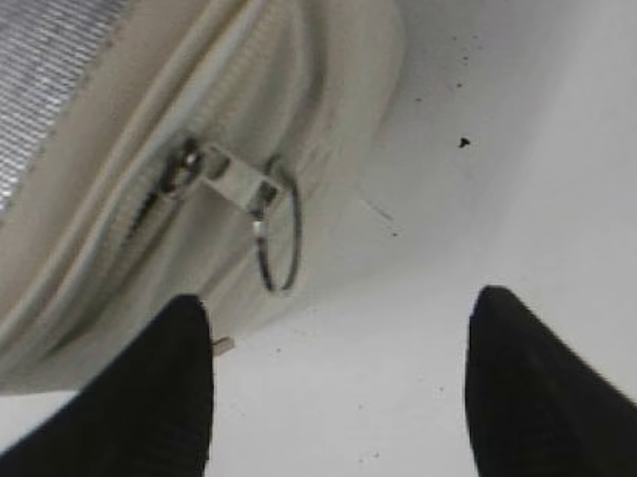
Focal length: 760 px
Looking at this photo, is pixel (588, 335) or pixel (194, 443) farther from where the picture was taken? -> Pixel (588, 335).
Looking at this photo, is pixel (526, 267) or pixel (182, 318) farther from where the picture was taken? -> Pixel (526, 267).
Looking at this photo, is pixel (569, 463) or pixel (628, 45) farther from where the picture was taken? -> Pixel (628, 45).
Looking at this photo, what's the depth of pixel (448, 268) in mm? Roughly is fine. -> 243 mm.
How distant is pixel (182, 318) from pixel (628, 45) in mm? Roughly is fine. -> 184 mm.
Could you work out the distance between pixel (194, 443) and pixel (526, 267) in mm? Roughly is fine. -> 153 mm.
